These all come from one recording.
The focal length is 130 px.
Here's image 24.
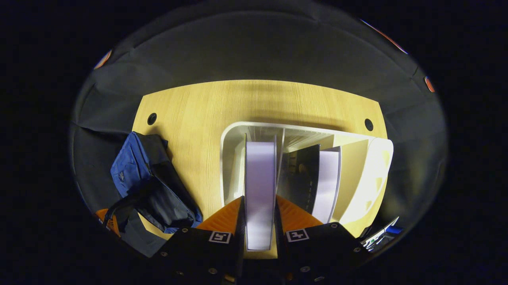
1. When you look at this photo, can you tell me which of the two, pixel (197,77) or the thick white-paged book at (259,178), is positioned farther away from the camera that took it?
Pixel (197,77).
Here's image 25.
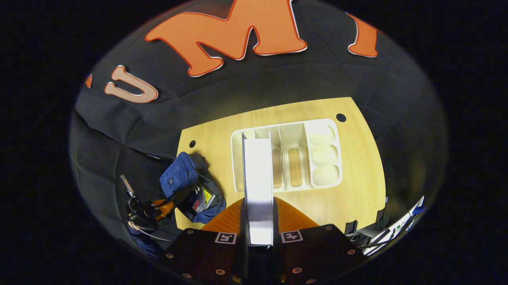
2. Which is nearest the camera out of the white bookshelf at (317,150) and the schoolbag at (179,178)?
The white bookshelf.
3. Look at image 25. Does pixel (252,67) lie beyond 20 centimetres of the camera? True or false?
True.
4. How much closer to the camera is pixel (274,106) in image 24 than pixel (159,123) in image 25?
23.6 centimetres.
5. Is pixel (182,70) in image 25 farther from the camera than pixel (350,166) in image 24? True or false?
True.
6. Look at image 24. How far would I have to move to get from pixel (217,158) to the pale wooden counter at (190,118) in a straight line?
Around 17.2 centimetres.
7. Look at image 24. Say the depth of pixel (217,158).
Around 35.5 centimetres.
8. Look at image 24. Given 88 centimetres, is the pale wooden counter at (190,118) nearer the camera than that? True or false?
True.
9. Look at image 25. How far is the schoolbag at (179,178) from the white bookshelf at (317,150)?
Around 64.0 centimetres.
